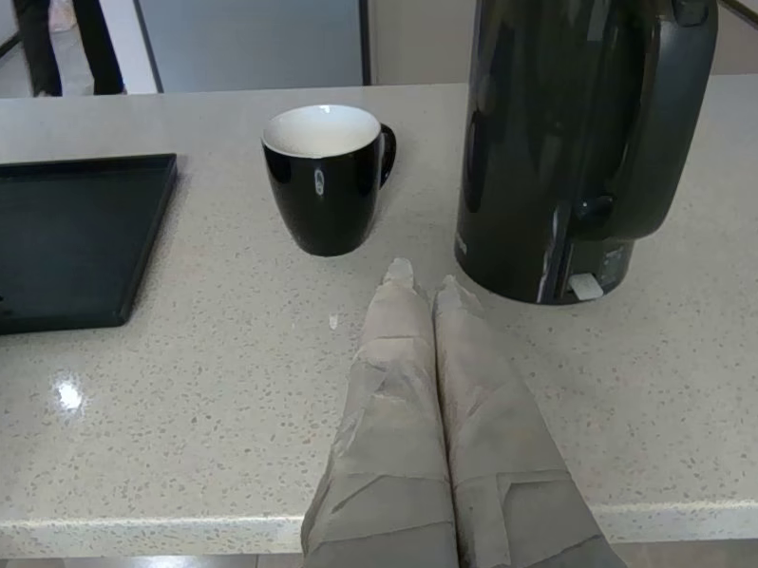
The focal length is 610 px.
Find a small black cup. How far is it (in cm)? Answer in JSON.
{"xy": [330, 162], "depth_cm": 42.8}
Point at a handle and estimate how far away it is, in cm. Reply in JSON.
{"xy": [642, 186], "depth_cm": 32.2}
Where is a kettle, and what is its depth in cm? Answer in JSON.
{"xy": [591, 67], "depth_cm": 32.5}
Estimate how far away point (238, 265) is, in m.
0.500
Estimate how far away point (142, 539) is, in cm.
34.2
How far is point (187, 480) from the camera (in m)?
0.353
